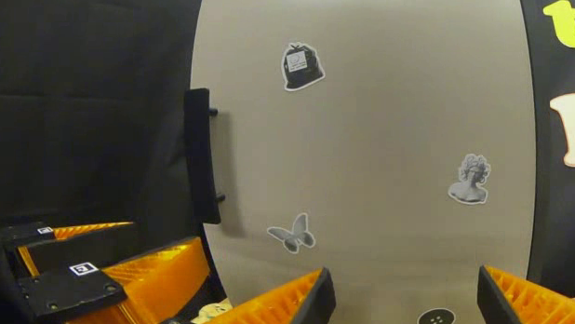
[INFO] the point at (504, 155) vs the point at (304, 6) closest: the point at (504, 155)
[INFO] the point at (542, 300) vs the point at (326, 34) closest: the point at (542, 300)
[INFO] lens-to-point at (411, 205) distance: 253 mm
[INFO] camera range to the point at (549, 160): 195 mm
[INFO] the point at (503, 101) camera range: 210 mm
